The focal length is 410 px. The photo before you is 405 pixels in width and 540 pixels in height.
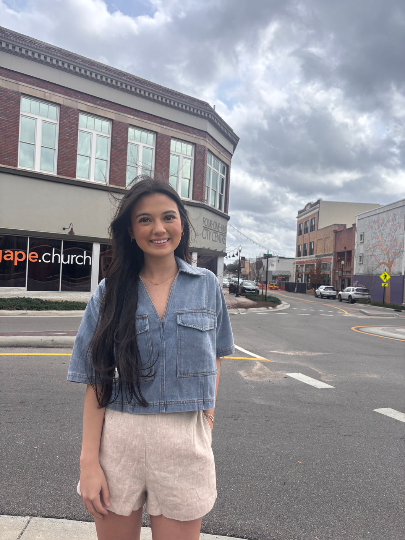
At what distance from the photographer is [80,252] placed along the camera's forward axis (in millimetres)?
18766

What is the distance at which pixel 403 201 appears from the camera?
39.8 meters

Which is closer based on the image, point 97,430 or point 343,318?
point 97,430

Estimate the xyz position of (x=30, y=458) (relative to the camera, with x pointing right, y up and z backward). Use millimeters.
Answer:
(-1497, -1639, -3578)

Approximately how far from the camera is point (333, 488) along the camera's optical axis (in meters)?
3.29

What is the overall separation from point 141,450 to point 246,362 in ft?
21.9

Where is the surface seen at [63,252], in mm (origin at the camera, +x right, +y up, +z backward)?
(-6180, 799, -18266)

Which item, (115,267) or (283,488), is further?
(283,488)

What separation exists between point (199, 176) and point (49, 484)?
66.1 feet

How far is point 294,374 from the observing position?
7.20 metres

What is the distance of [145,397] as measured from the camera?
1608mm

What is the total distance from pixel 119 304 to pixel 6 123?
17.9m

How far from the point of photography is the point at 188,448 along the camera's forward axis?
1.59 m

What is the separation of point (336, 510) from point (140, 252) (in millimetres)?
2472

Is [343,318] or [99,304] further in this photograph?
[343,318]

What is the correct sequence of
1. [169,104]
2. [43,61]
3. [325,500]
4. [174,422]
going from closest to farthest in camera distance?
[174,422] < [325,500] < [43,61] < [169,104]

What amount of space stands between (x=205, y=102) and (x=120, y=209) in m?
22.0

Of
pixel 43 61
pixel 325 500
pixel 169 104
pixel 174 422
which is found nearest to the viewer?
pixel 174 422

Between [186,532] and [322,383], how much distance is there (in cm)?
545

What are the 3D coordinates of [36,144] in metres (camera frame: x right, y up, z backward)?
(-7.11, 5.37, -17.58)

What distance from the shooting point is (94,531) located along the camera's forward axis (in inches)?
101

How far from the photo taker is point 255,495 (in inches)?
124

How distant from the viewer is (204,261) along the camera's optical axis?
2.65 metres
